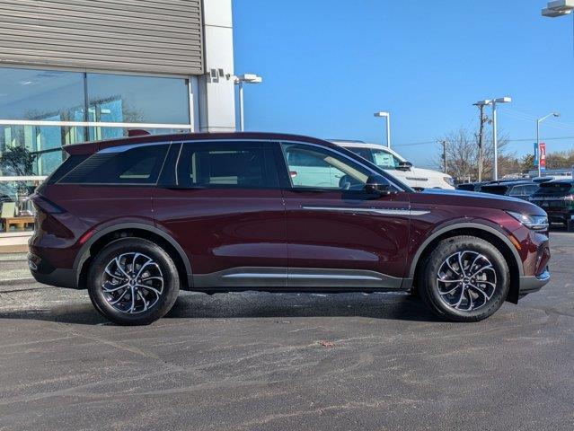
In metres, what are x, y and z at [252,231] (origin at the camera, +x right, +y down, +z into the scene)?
(-0.34, 0.16, 5.76)

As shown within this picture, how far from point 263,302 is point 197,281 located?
149cm

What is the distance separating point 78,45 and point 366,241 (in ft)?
28.7

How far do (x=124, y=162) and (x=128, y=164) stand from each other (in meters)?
0.05

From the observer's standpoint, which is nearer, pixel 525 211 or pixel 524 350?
pixel 524 350

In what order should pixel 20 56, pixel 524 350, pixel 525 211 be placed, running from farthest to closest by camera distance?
pixel 20 56 > pixel 525 211 > pixel 524 350

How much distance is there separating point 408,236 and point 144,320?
2.77 metres

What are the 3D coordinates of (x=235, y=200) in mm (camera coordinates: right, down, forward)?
(-509, -147, 5773)

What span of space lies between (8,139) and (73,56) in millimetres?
2167

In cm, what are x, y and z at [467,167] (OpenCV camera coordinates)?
(1857, -494, 5978)

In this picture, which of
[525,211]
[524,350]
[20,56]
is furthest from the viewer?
[20,56]

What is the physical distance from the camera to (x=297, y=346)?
5172 mm

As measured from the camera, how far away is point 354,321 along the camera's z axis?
19.9ft

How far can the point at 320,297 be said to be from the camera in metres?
7.34

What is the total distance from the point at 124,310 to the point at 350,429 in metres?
3.13

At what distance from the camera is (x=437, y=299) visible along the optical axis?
575cm

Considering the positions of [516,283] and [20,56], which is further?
[20,56]

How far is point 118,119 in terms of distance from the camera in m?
13.0

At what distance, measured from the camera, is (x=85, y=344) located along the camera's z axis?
5.34 m

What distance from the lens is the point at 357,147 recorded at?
13719 mm

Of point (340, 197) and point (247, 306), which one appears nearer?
point (340, 197)

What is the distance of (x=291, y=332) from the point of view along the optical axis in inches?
222

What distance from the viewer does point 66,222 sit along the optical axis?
580 cm
